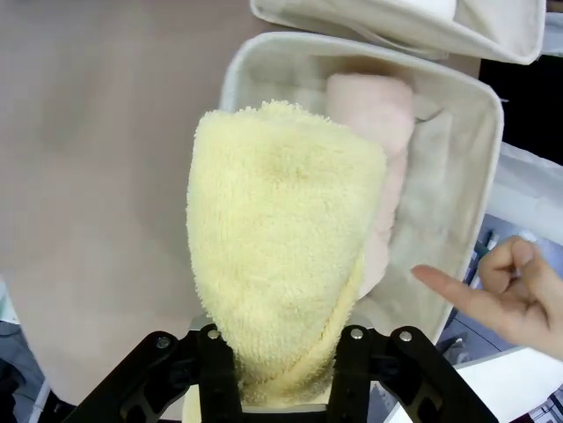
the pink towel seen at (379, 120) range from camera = 23 cm
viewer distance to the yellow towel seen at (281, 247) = 10 cm
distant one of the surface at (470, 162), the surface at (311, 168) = the surface at (470, 162)
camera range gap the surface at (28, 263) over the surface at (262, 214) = 21 cm
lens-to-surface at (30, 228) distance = 30 cm
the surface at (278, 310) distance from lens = 10 cm
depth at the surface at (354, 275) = 11 cm
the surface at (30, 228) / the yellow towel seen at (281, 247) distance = 36 cm
